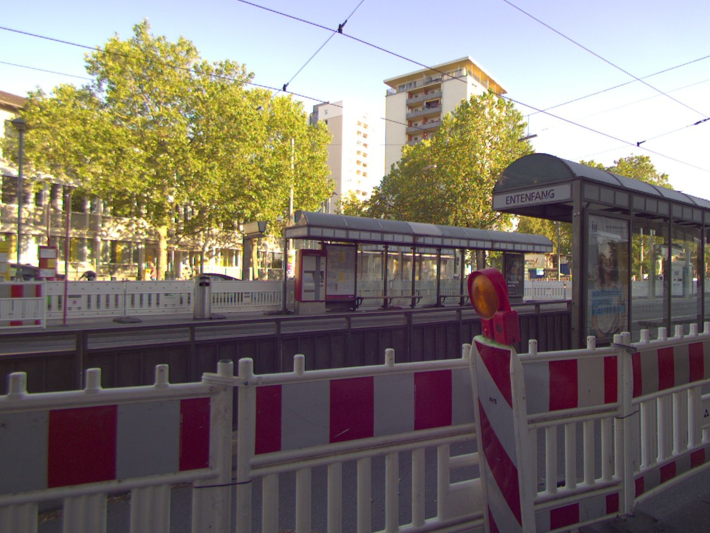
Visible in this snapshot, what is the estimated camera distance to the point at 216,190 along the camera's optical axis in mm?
35364

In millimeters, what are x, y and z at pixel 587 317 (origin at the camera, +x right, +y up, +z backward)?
(3354, -708, -6508)

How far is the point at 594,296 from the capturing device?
658cm

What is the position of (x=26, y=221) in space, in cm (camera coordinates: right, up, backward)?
(-2311, 307, -3494)

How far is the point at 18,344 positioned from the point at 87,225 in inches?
1183

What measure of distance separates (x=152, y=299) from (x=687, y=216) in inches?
504

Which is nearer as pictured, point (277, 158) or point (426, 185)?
point (277, 158)

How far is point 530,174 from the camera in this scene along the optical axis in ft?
22.9

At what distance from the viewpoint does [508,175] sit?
738 centimetres

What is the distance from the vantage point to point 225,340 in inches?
385

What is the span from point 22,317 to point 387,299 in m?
10.9

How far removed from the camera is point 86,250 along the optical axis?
1531 inches

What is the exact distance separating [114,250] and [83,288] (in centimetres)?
3134

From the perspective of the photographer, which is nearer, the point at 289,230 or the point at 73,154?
the point at 289,230

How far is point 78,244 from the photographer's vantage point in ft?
126

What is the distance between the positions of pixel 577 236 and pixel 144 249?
47.8 metres

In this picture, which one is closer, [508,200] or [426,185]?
[508,200]

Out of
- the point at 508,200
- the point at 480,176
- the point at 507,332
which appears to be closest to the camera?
the point at 507,332

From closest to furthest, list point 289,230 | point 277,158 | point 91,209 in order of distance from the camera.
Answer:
point 289,230 < point 277,158 < point 91,209

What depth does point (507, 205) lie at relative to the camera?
735 cm

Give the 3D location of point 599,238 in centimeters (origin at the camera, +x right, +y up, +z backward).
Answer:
(365, 40, -672)

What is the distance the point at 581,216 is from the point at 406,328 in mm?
3385

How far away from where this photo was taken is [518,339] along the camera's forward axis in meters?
5.76
